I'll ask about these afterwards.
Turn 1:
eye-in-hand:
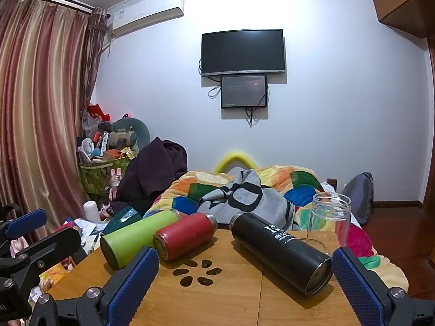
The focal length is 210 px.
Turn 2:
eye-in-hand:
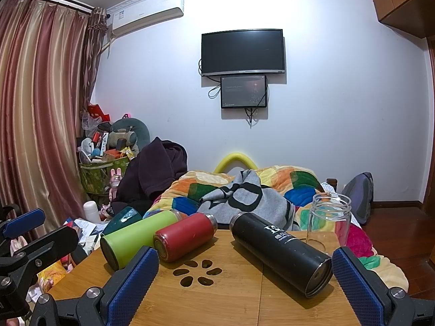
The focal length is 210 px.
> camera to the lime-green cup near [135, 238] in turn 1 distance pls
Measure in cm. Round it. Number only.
33
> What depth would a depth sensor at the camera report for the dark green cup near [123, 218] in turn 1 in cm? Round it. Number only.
38
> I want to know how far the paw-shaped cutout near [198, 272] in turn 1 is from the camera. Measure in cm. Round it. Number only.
32
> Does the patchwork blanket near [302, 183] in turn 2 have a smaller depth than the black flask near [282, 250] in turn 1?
no
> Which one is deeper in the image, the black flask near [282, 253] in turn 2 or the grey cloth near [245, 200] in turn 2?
grey cloth
